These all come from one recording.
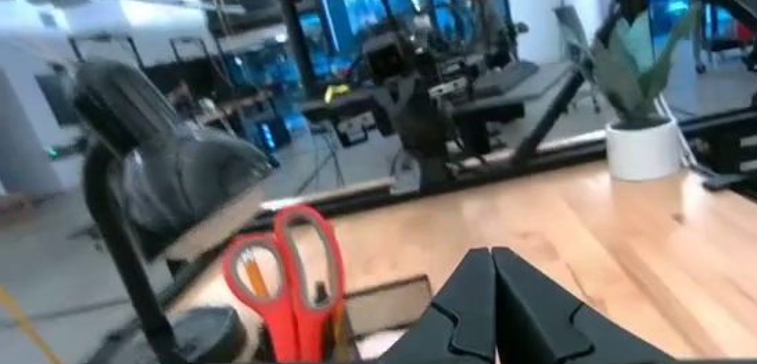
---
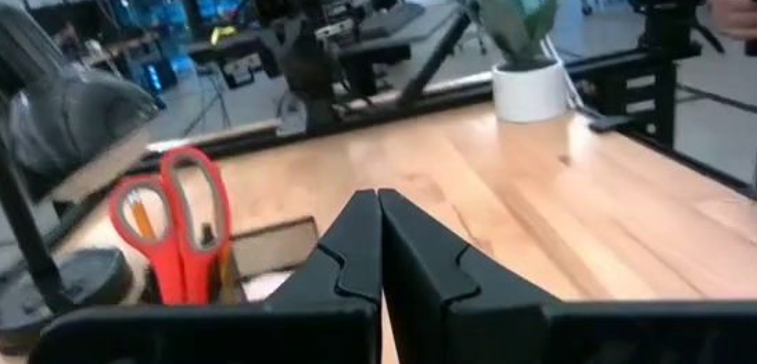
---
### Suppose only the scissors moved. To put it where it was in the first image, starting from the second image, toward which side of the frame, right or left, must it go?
right

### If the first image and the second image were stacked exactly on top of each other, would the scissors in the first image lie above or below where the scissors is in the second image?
below

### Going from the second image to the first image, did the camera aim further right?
no

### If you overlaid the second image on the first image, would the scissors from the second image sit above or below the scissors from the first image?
above

